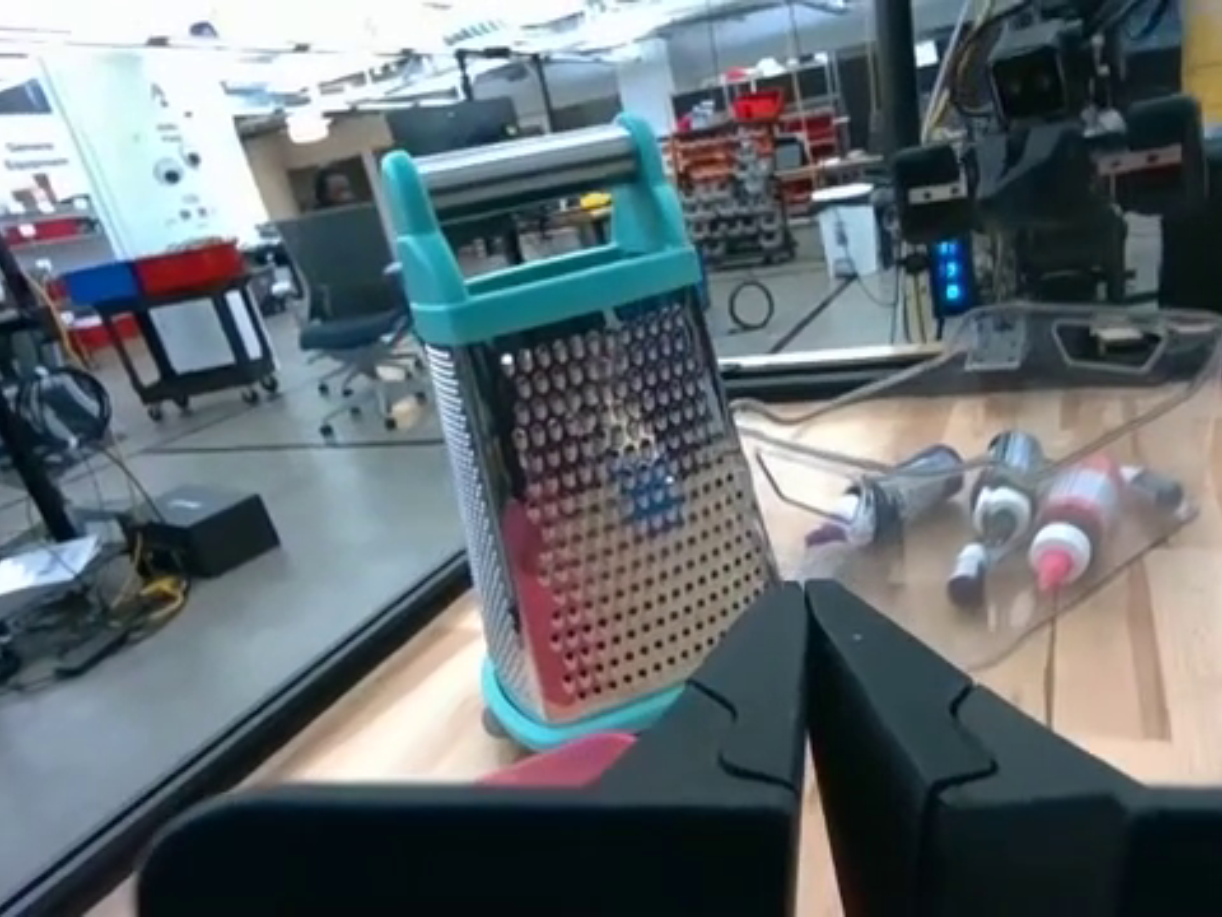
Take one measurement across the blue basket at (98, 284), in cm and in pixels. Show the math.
Physical span ≈ 35.4 cm
Edges: (69, 290), (134, 277)
Span in pixels = √((134 - 69)² + (290 - 277)²) = 66 px
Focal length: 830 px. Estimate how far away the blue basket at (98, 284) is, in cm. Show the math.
Depth = focal length · physical span / span in pixels = 830 · 35.4 / 66 = 445.2 cm
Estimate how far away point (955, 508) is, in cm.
50.6
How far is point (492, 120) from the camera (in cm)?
437.6
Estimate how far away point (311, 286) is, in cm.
412.8
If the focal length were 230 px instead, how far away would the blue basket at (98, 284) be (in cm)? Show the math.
Depth = focal length · physical span / span in pixels = 230 · 35.4 / 66 = 123.4 cm
